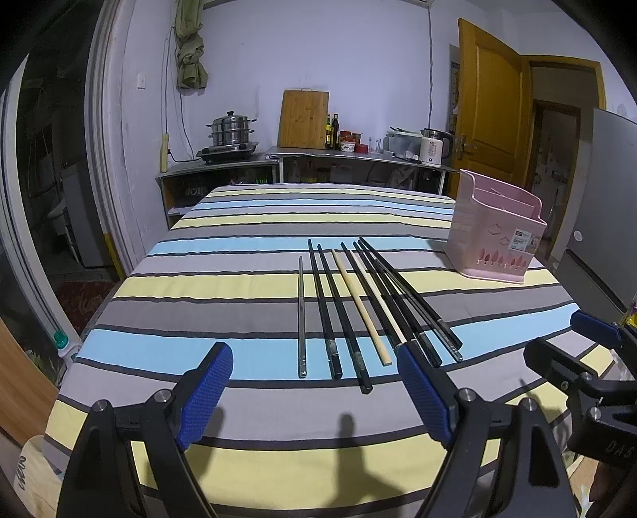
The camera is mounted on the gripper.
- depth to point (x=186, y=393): 7.1 cm
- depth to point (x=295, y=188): 64.0 cm
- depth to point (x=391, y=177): 157.9 cm
